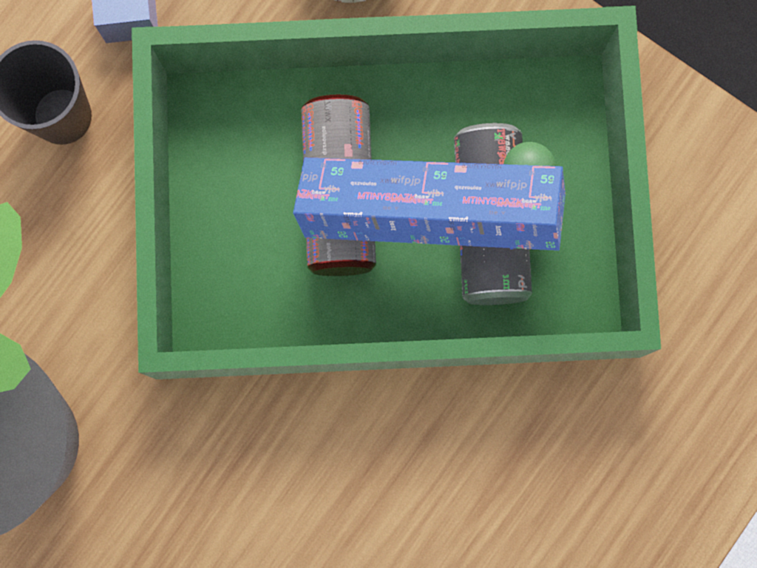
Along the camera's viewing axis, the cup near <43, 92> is 1020 millimetres out.
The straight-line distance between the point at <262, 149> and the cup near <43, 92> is 181 millimetres.
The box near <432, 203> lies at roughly 896 millimetres from the camera.
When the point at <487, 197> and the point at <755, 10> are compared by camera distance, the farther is the point at <755, 10>.
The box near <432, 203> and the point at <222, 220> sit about 198 millimetres from each other.
